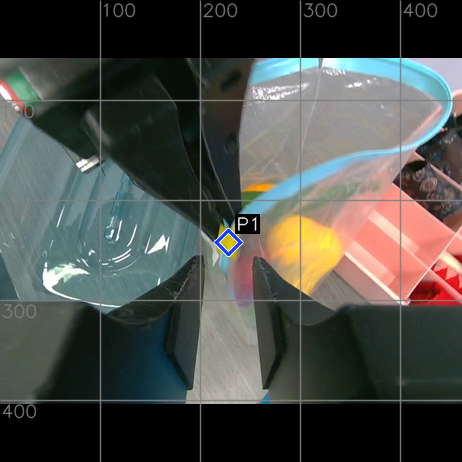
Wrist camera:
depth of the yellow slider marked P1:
5.3 in
